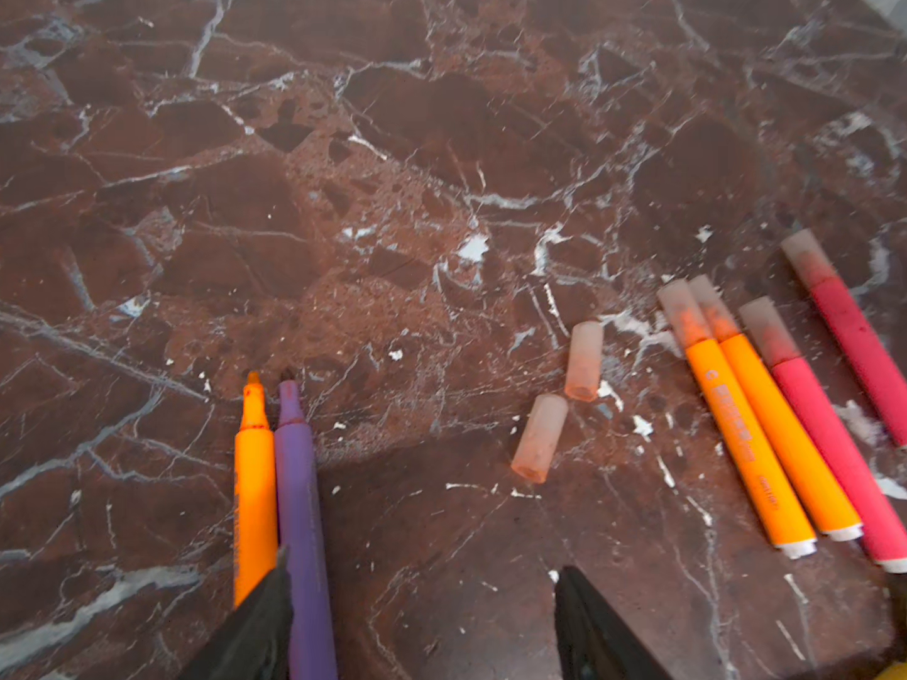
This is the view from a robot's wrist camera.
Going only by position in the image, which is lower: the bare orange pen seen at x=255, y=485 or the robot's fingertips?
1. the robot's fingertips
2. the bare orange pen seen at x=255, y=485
1. the robot's fingertips
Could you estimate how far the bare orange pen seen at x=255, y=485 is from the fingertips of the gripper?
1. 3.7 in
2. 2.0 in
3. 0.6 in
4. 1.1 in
1. 3.7 in
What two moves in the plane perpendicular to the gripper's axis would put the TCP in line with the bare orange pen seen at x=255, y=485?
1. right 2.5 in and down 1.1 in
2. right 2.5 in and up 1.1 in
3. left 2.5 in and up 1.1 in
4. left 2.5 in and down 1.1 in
4. left 2.5 in and down 1.1 in
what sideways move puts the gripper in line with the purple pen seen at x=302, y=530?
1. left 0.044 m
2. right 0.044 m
1. left 0.044 m
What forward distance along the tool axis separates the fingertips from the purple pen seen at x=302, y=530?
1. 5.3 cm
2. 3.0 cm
1. 5.3 cm
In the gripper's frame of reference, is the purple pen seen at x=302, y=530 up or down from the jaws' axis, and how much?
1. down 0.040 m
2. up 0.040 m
1. down 0.040 m
